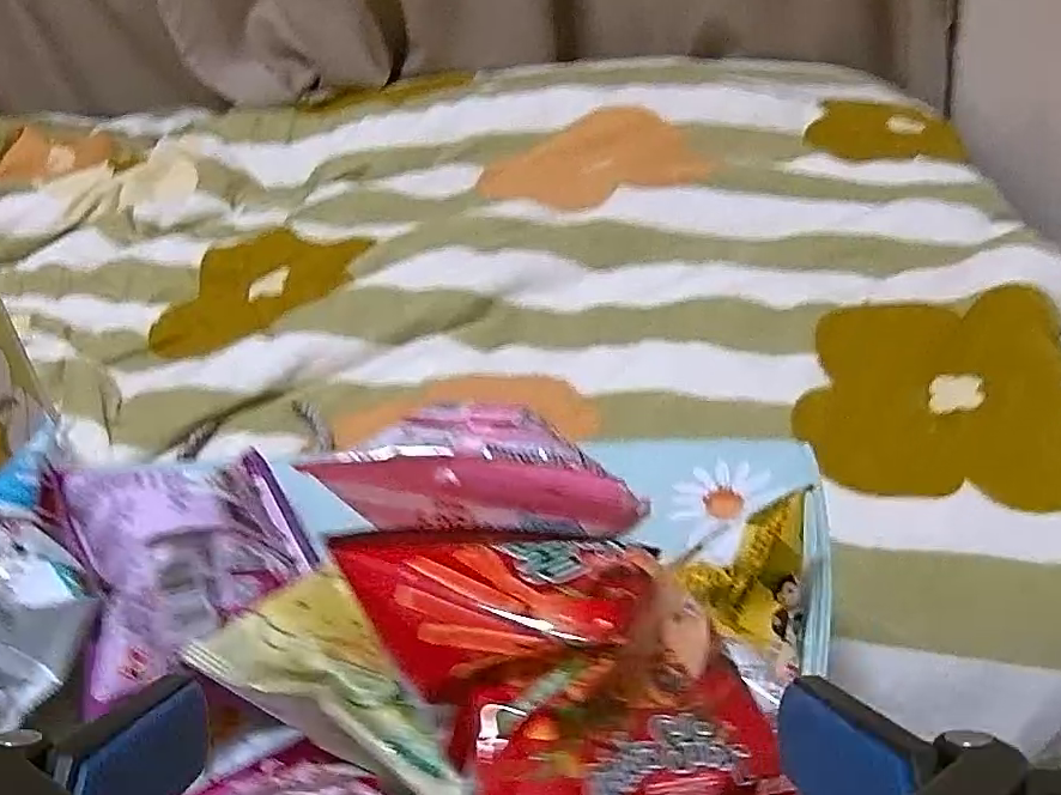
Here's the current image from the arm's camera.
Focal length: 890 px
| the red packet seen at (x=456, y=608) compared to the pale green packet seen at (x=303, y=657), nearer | red packet |
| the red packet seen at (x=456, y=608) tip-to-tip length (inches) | 2.9 |
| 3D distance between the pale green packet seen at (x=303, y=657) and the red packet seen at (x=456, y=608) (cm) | 7.3 |
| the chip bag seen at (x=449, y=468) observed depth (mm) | 324 |
